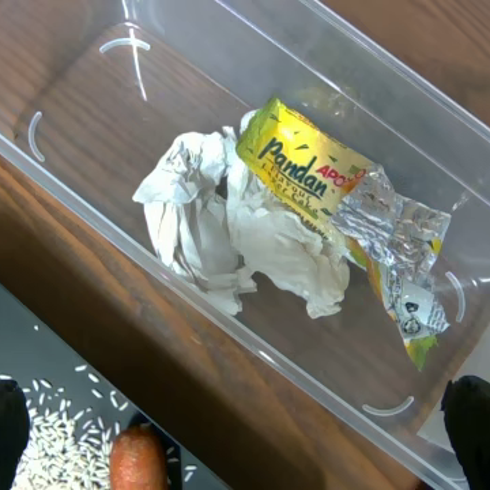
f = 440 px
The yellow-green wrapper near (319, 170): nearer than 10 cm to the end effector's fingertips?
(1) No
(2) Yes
1
